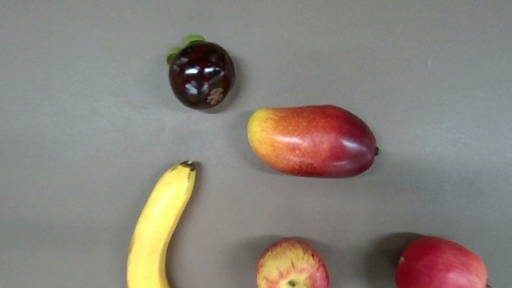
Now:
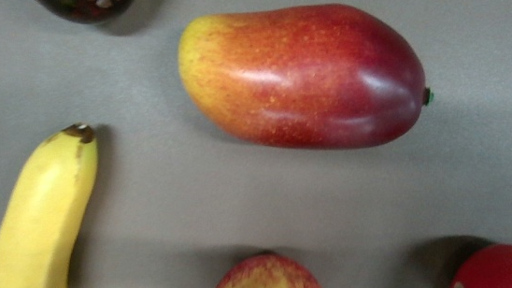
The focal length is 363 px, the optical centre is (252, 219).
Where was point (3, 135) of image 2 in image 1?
[139, 165]
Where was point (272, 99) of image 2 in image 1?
[297, 151]
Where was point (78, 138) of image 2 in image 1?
[189, 168]
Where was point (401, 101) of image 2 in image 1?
[363, 154]
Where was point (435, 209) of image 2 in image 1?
[391, 215]
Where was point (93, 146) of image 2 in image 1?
[195, 173]
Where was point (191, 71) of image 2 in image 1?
[255, 136]
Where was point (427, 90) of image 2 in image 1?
[377, 148]
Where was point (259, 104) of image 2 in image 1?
[290, 153]
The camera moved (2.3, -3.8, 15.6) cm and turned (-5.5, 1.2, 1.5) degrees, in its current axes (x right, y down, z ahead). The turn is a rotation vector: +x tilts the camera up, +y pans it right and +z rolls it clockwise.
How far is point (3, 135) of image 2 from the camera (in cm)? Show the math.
Match in image 1: (139, 165)
Lens distortion: small
Without the rotation = (139, 165) rotated by (5.5, -1.2, -1.5) degrees = (126, 131)
Parallax in x = 126 - 3 = 123 px
Pixels from centre = 126 - 252 = -126 px
Depth = (focal length * move right - pixels from centre * move ahead) / parallax = (363 * 2.3 - (-126) * 15.6) / 123 = (834.9 - (-1965.6)) / 123 = 2800.5 / 123 = 22.8 cm
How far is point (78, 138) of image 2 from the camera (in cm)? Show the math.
Match in image 1: (189, 168)
Lens distortion: small
Without the rotation = (189, 168) rotated by (5.5, -1.2, -1.5) degrees = (178, 133)
Parallax in x = 178 - 78 = 100 px
Pixels from centre = 178 - 252 = -74 px
Depth = (focal length * move right - pixels from centre * move ahead) / parallax = (363 * 2.3 - (-74) * 15.6) / 100 = (834.9 - (-1154.4)) / 100 = 1989.3 / 100 = 19.9 cm
